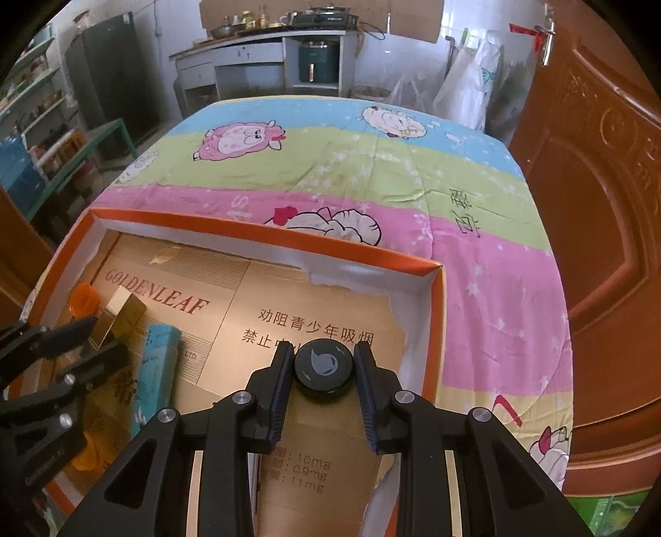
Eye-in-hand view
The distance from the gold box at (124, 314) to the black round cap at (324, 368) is 12.9 centimeters.
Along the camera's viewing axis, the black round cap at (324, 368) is 11.2 centimeters out.
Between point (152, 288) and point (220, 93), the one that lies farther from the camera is point (220, 93).
